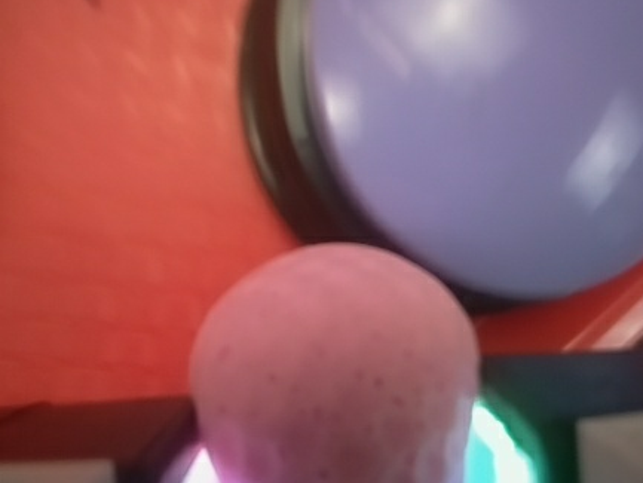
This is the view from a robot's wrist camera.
What is the Euclidean distance between the spot at (x=122, y=351) and the spot at (x=178, y=106)?
[A] 12 mm [B] 48 mm [C] 94 mm [D] 24 mm
Answer: [B]
Tell me if the spot at (x=24, y=361) is beyond 70 mm from the camera.
[A] Yes [B] No
Answer: [A]
The spot at (x=143, y=355) is how far from the camera?
[A] 20 mm [B] 43 mm [C] 95 mm
Answer: [C]
Could you estimate how far the spot at (x=217, y=88) is from the camera?
[A] 170 mm [B] 308 mm [C] 52 mm [D] 94 mm
Answer: [D]
how far is it the spot at (x=440, y=241) to the spot at (x=24, y=361)
[A] 81 mm [B] 29 mm [C] 48 mm
Answer: [A]
Does the gap between the lens and the spot at (x=122, y=351) exceed 200 mm?
[A] Yes [B] No
Answer: [B]
